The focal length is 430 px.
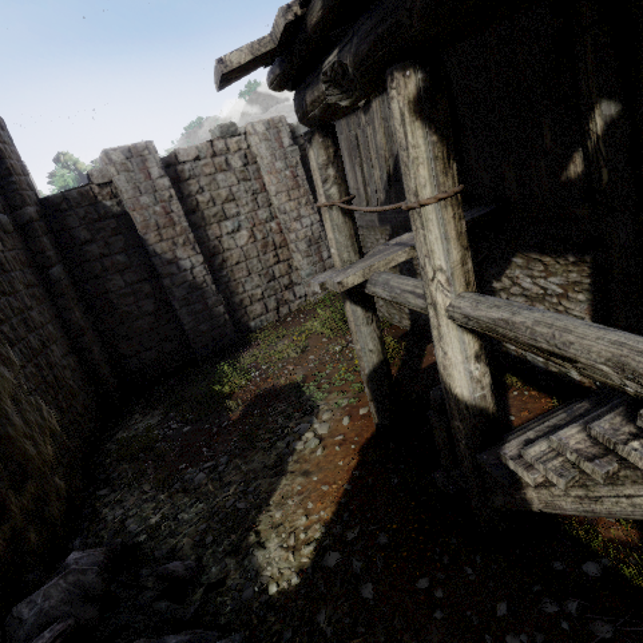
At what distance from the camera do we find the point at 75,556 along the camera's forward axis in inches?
221

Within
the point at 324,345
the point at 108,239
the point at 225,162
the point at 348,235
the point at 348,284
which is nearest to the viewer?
the point at 348,284

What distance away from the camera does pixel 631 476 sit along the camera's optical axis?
2.32 meters

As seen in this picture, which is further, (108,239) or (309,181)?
(309,181)

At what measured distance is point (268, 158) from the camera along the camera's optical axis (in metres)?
13.4

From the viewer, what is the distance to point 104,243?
11.8m

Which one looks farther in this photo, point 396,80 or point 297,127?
point 297,127

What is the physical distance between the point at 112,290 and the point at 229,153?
5334 millimetres

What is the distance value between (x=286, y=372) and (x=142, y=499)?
3.86 meters

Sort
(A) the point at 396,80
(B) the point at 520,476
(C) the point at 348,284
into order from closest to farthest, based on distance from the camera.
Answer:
(A) the point at 396,80 → (B) the point at 520,476 → (C) the point at 348,284

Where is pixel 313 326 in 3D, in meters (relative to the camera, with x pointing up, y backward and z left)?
(-0.09, -12.15, 0.19)

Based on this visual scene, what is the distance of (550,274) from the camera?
17.1 ft

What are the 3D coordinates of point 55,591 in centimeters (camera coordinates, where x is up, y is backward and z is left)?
(-271, -481, 269)

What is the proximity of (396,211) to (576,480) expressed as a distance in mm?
6196

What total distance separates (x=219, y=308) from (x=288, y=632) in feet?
32.7

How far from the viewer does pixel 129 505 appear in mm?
7256

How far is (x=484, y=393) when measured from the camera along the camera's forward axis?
3.77 meters

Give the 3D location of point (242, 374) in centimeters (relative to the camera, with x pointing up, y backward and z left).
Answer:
(-128, -1108, 195)

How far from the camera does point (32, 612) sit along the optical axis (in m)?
4.71

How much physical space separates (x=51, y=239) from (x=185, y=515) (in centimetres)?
790

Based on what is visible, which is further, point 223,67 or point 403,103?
point 223,67

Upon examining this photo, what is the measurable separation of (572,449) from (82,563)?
223 inches

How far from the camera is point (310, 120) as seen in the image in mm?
4839
